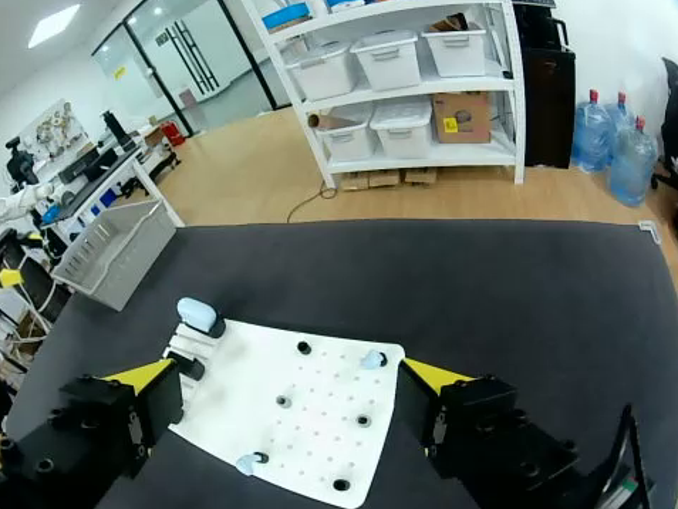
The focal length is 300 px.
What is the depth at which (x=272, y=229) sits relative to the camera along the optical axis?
468 mm

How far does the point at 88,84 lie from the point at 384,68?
15.551 ft

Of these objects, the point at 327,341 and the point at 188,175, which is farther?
the point at 188,175

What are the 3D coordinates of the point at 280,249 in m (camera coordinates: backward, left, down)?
(-0.428, 0.084, -0.007)

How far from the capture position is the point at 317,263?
0.388 metres

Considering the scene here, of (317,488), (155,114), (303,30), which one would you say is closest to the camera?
(317,488)

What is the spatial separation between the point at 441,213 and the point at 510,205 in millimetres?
380

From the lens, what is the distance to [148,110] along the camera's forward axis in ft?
12.029

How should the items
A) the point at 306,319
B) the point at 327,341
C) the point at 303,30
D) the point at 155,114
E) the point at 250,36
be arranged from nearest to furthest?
the point at 327,341 → the point at 306,319 → the point at 303,30 → the point at 250,36 → the point at 155,114

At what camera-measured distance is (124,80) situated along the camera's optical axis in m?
3.215

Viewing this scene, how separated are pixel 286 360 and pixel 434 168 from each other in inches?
61.81

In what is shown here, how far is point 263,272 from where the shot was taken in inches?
16.02

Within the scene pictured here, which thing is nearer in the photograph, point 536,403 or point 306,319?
point 536,403

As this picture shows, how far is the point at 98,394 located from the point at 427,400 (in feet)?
0.305

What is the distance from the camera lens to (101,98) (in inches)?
125.15

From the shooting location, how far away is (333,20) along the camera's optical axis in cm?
103.4

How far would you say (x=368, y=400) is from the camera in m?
0.244

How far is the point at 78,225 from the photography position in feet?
7.287

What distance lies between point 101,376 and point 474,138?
1789 mm

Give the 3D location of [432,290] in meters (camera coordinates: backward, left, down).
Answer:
(-0.311, -0.101, 0.038)

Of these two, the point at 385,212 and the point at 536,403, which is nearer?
the point at 536,403

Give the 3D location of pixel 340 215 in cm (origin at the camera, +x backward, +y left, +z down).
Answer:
(-166.2, -0.9, -21.6)

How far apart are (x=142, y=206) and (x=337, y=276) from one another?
1.594 ft
